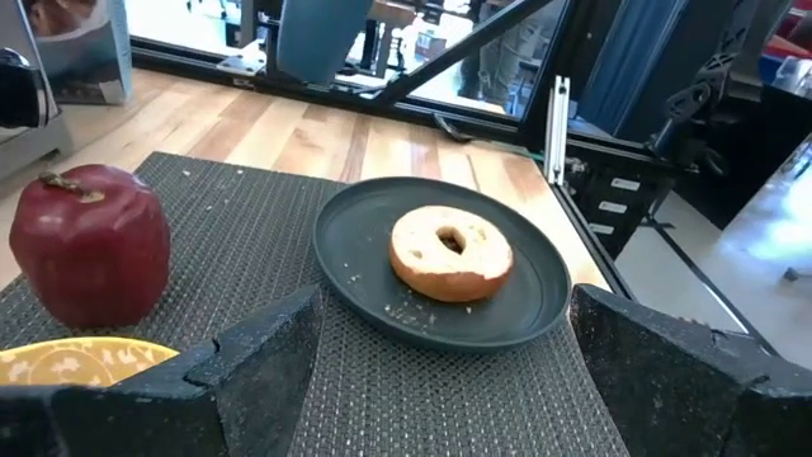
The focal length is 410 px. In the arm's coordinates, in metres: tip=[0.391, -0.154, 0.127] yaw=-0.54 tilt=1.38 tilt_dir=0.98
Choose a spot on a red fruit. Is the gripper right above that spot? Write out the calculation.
Red fruit: pixel (89, 241)
Where the gripper would land: below the image
Offset right in the image ≈ -0.143 m
Offset up in the image ≈ 0.067 m
Image right, in the arm's axes = (cos(yaw), sin(yaw)) = (cos(-0.54), sin(-0.54)) = (0.858, -0.514)
Image up, in the arm's axes = (-sin(yaw), cos(yaw)) = (0.514, 0.858)
Move = offset right × image right + offset up × image up = -0.143 × (0.858, -0.514) + 0.067 × (0.514, 0.858) = (-0.088, 0.131) m
New position = tip + move = (0.391, -0.154) + (-0.088, 0.131) = (0.303, -0.023) m
Distance to move = √((-0.088)² + 0.131²) = 0.158 m
Lined up (within 0.02 m)? 0.158 ≥ 0.02, so no
